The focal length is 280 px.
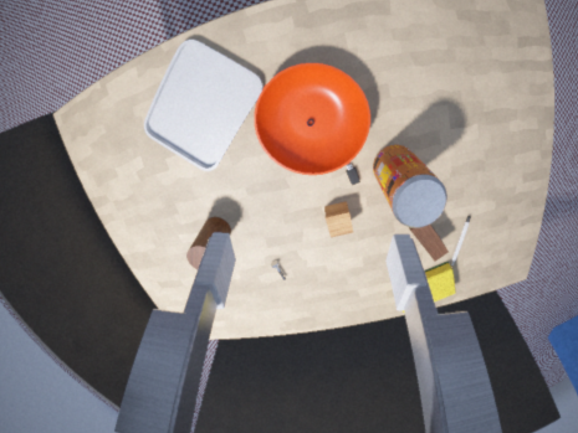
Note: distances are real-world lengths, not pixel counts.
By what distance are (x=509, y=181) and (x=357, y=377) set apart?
21.94 inches

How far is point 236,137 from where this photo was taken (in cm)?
38.3

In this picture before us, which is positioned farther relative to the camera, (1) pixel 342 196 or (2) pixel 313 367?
(2) pixel 313 367

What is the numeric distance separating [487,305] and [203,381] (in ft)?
7.829

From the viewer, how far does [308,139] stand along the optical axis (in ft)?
1.226

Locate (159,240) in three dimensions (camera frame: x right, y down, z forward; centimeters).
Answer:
(-24.3, 4.4, 49.0)

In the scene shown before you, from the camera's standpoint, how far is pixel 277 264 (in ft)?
1.575

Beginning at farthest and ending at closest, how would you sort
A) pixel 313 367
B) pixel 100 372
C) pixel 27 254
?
pixel 313 367 → pixel 100 372 → pixel 27 254

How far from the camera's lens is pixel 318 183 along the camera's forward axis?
0.410m

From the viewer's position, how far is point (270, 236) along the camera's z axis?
0.464 m

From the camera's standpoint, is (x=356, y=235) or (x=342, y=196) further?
(x=356, y=235)

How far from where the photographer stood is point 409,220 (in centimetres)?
29.1

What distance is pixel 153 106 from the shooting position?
1.165ft

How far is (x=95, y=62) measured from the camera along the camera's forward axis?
2.980 feet

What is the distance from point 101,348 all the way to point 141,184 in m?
0.331

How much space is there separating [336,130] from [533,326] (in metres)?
2.562

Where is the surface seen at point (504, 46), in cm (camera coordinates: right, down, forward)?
(30.9, -24.8, 26.9)
